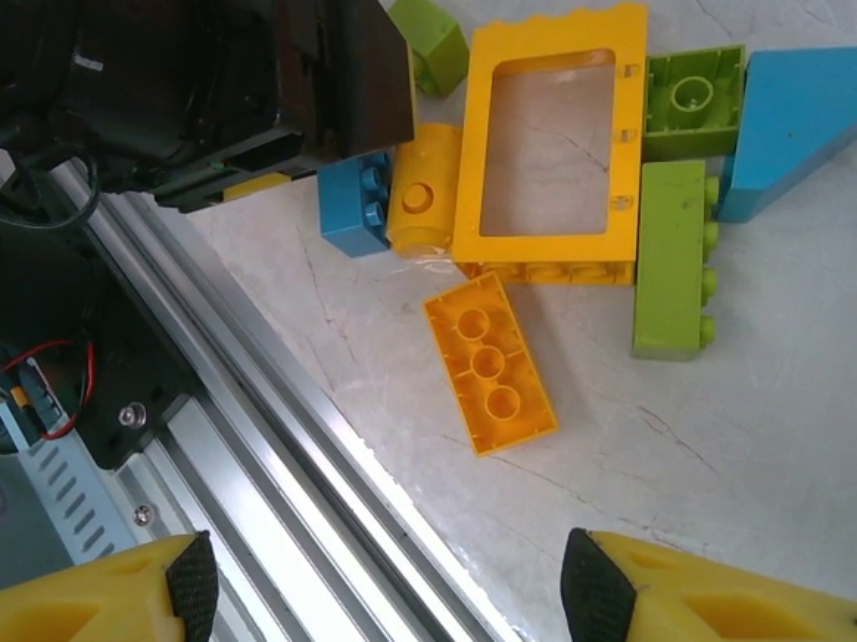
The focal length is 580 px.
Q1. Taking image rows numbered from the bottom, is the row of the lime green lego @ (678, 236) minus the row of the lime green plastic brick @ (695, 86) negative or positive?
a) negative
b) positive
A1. a)

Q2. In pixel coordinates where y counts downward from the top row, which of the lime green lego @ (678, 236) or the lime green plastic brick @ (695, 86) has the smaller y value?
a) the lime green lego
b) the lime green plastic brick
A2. b)

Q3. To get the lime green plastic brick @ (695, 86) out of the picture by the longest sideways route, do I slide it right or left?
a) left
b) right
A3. a)

